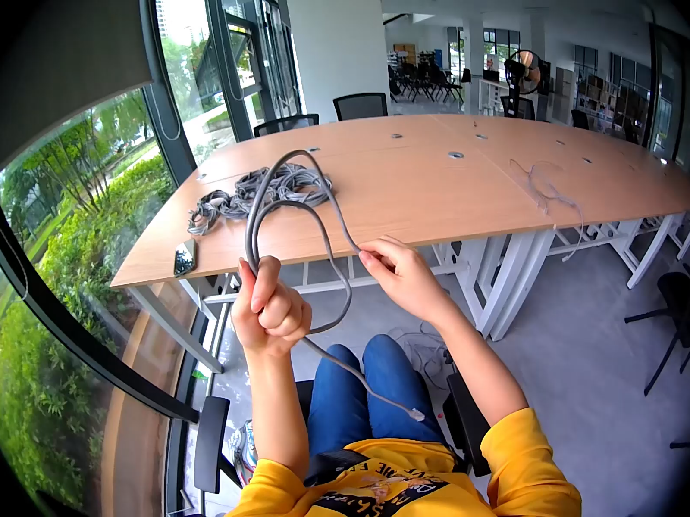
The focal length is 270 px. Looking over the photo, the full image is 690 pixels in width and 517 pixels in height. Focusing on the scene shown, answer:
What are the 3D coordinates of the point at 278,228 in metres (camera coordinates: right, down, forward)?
(-0.190, -0.087, 0.743)

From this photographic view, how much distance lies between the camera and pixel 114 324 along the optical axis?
103.2cm

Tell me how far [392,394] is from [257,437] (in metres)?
0.368

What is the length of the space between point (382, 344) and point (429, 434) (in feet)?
0.872

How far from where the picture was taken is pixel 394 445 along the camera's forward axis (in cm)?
42.4

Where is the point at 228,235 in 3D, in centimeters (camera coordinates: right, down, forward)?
(-34.6, -6.8, 73.2)

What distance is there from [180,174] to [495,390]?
1575 millimetres

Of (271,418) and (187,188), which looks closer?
(271,418)

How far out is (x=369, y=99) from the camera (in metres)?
2.072

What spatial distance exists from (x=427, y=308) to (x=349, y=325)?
3.191ft

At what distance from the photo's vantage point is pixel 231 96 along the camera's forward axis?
197.4cm

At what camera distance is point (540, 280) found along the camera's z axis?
4.322ft

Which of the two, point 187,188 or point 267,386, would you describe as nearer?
point 267,386

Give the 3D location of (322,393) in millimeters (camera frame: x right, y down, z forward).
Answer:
(-57, 324, 581)

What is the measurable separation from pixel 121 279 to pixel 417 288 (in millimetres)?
899

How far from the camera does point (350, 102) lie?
6.718 feet

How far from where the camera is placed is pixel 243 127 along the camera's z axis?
7.190ft

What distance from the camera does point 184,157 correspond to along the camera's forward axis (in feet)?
3.957

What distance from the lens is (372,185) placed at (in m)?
0.827

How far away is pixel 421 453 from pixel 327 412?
0.776 ft
